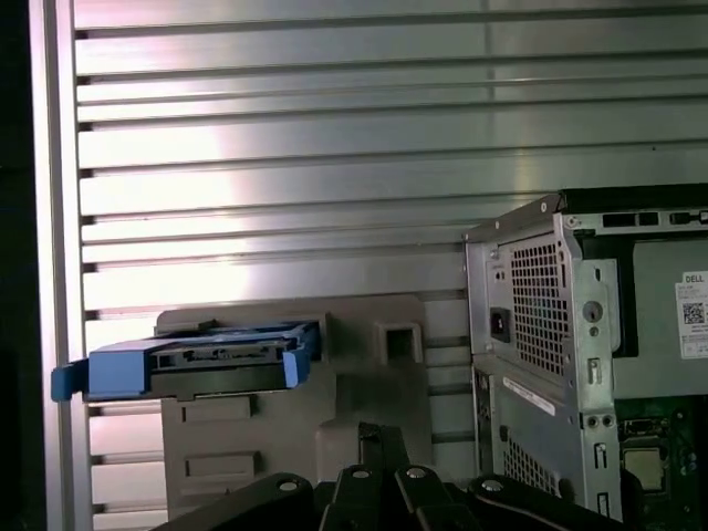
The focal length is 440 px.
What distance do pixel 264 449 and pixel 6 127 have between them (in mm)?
1285

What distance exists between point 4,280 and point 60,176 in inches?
40.43

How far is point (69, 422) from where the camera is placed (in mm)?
360

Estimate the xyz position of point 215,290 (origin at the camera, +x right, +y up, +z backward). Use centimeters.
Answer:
(-11.6, -1.6, -36.3)

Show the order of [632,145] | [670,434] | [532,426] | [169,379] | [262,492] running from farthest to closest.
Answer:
[632,145] → [670,434] → [532,426] → [169,379] → [262,492]

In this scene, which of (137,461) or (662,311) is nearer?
(662,311)

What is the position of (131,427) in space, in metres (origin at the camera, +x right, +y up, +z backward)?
(-0.184, -0.129, -0.358)

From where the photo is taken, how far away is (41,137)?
14.25 inches

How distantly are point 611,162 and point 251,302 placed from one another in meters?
0.331

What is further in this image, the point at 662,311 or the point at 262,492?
the point at 662,311

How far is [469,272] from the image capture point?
1.181 feet

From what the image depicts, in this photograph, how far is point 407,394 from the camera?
35.8cm

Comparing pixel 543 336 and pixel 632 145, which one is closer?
pixel 543 336

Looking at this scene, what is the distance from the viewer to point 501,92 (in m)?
0.375

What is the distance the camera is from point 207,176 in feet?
1.203

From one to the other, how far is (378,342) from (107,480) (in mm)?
252

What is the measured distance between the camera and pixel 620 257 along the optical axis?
20.1 cm

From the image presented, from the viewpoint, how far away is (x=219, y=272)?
364 millimetres

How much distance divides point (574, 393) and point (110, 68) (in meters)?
0.419

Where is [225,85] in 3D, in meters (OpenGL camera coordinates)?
(-0.110, 0.157, -0.369)

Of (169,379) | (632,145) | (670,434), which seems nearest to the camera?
(169,379)

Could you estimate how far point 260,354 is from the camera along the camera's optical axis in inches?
8.34

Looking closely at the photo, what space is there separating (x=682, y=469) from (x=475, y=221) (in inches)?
10.16
